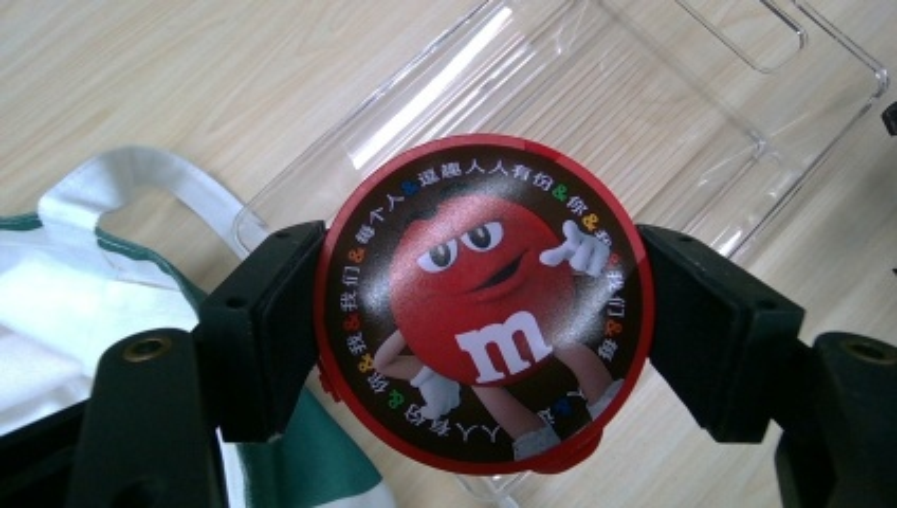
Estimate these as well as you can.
Q: Can you estimate how wide the round red candy tin located at (483,303) actually is?
A: 0.06 meters
Q: How far off is the round red candy tin located at (483,303) from whoever took this picture?
A: 0.08 meters
